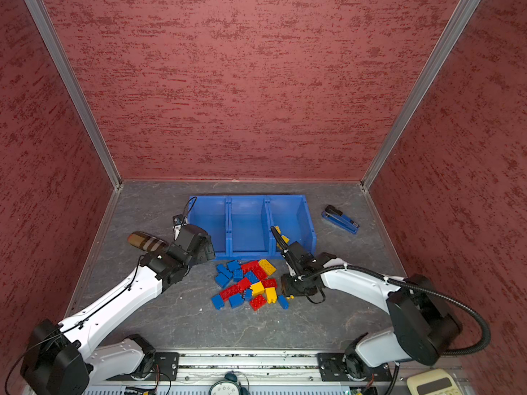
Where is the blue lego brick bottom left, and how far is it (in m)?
(217, 301), 0.882 m
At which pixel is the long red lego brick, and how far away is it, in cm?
(245, 283), 91.2 cm
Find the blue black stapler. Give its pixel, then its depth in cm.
(334, 216), 107.6 cm
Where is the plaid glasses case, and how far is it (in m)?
(143, 241), 0.990 m
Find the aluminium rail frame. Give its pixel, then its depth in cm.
(269, 387), 73.7 cm
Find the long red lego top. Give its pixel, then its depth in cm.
(255, 267), 94.5 cm
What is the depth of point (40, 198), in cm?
78.0
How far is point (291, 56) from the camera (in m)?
0.831
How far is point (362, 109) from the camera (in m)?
0.984
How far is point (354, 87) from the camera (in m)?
0.912
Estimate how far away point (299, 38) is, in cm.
78.9
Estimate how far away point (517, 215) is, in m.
0.613
